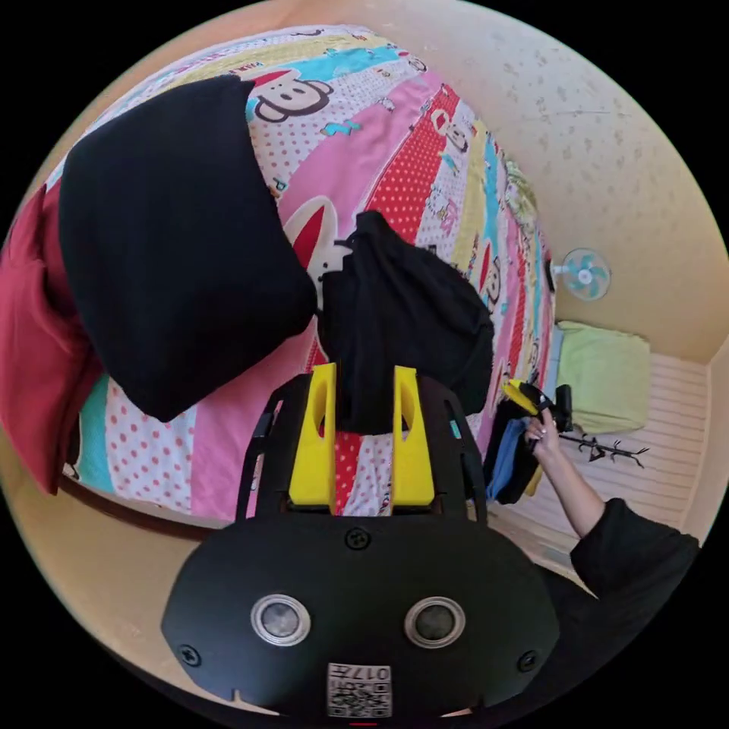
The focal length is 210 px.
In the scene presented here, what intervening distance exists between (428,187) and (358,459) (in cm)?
54.4

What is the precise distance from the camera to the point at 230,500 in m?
0.21

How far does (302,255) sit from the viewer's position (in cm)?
23.7

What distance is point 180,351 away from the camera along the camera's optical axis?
0.11 meters

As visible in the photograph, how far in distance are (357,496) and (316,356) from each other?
236mm

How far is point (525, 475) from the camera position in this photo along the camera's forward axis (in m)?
0.58

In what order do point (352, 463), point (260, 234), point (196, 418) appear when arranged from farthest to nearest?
1. point (352, 463)
2. point (196, 418)
3. point (260, 234)

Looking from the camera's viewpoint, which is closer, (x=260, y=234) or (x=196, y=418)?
(x=260, y=234)

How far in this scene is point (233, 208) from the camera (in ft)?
0.37

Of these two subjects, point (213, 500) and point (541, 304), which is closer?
point (213, 500)

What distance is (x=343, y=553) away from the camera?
0.04m

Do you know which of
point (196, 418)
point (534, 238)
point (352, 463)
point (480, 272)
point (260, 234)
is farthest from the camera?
point (534, 238)

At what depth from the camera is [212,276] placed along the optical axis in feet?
0.37

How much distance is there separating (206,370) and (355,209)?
0.29 metres

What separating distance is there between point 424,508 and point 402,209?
16.35 inches

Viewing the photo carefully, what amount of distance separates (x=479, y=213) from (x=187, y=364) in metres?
0.73

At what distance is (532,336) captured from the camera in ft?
2.76

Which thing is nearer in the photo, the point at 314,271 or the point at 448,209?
the point at 314,271

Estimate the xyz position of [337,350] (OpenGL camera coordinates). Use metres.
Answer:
(-0.038, 0.027, -0.261)

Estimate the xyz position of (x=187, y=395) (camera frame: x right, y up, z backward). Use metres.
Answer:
(-0.146, -0.018, -0.135)

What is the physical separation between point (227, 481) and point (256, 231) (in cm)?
26.6

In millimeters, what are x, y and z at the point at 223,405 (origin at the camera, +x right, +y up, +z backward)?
(-160, -36, -203)

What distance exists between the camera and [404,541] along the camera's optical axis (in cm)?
4.5
